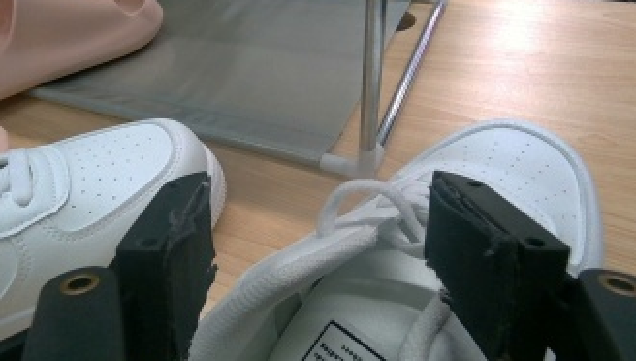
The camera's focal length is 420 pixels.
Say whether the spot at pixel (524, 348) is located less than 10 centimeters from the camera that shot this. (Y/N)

Y

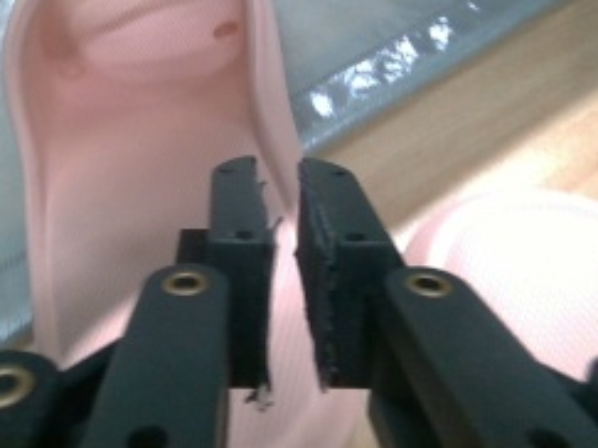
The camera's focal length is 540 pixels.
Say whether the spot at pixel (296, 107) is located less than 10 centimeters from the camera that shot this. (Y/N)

N

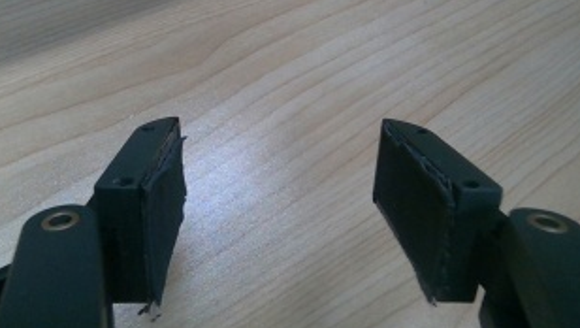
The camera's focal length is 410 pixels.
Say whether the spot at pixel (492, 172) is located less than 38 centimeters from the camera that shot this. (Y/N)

Y

